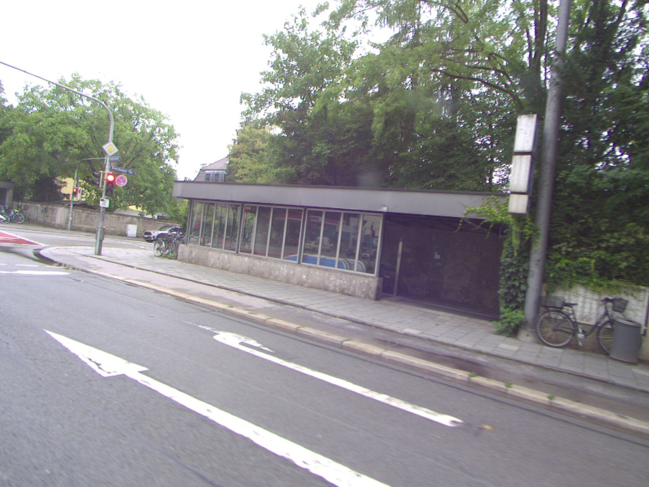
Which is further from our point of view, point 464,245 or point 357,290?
point 464,245

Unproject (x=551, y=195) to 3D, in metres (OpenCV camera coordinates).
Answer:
(4.72, -0.95, 8.14)

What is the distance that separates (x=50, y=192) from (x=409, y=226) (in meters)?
34.5

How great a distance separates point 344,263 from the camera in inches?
487

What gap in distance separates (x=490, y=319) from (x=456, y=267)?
3.96 meters

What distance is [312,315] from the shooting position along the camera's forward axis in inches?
335

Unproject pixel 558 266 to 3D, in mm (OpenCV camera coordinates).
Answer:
(5018, 481, 8338)

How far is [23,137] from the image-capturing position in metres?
29.0

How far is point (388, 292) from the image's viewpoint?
45.0 ft

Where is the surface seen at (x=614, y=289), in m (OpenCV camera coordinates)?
(5.92, 0.90, 7.88)

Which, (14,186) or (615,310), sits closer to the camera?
(615,310)

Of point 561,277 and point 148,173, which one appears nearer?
point 561,277

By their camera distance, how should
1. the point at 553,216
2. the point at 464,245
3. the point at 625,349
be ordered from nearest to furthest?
the point at 625,349, the point at 553,216, the point at 464,245

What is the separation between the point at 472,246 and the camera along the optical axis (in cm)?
1363

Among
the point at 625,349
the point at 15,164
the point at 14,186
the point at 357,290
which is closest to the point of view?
the point at 625,349

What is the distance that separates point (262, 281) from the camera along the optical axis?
41.8ft

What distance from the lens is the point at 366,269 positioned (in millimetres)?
13165

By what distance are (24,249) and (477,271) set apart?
16.2m

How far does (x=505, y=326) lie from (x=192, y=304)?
6.75 meters

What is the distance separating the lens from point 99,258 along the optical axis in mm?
14522

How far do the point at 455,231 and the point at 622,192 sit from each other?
21.4 ft

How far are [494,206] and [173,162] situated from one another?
122 feet

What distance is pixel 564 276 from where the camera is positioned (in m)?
8.25
